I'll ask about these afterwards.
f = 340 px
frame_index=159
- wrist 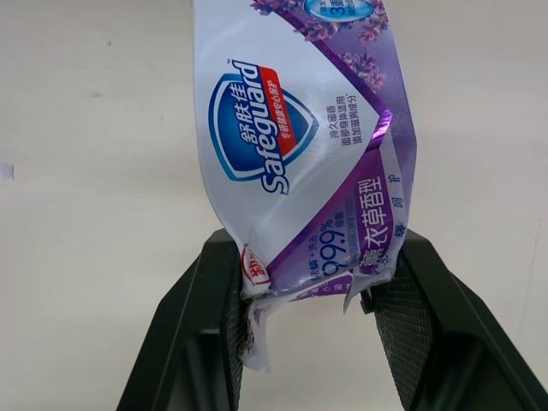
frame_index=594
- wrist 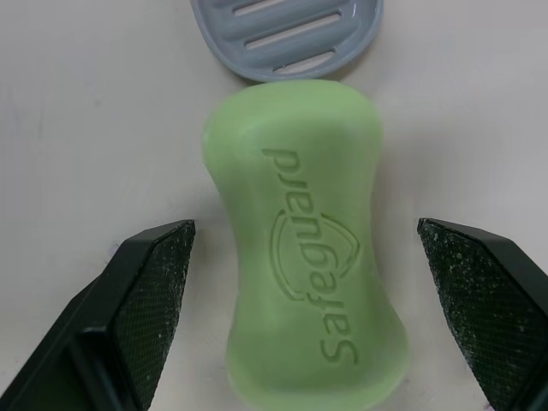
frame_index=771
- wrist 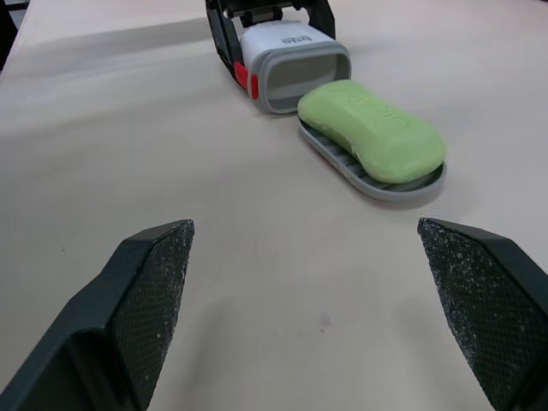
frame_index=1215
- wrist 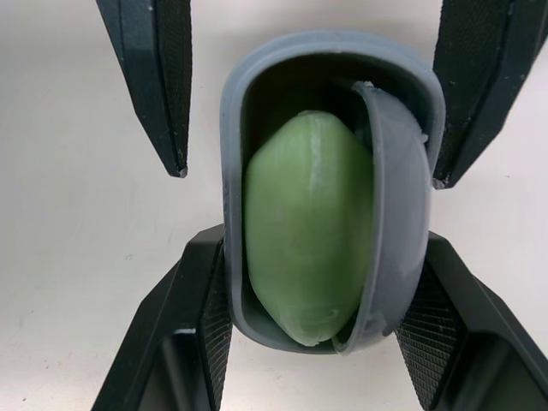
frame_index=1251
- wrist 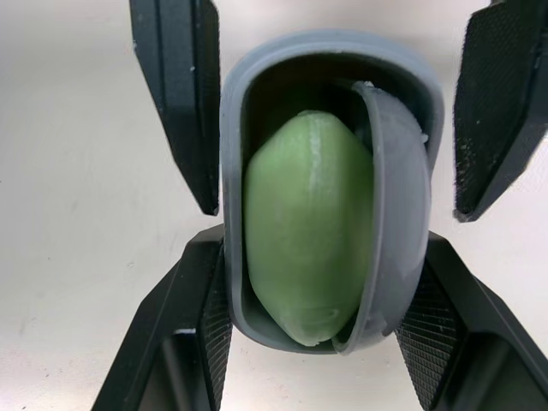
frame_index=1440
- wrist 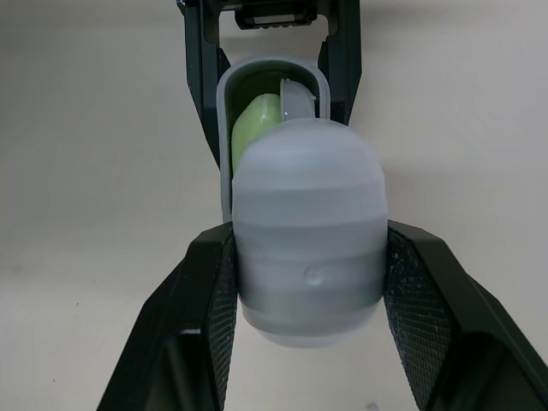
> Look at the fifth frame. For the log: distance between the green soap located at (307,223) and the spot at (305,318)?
1.9 cm.
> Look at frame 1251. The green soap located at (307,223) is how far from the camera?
5.5 cm.
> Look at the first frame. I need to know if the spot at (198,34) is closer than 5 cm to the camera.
No.
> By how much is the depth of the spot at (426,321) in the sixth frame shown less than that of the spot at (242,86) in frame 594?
4.2 cm.
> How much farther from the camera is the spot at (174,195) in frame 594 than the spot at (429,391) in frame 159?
3.9 cm.
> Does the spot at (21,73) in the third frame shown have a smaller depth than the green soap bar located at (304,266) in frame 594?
No.
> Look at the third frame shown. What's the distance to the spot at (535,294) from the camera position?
6.0 cm.
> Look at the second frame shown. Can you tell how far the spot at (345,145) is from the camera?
8.0 cm.
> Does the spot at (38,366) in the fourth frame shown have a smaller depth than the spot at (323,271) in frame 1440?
No.
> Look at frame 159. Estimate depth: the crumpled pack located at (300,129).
8.1 cm.
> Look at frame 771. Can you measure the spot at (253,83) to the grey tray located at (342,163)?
9.3 cm.
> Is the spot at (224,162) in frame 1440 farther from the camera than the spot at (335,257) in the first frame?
Yes.
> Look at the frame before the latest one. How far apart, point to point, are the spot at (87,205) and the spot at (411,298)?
13.2 cm.
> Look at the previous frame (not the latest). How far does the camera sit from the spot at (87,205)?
14.1 cm.
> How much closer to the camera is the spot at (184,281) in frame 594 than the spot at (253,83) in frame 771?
13.0 cm.
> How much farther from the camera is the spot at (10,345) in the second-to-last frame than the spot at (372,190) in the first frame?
6.1 cm.
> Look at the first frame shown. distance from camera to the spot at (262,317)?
7.7 cm.
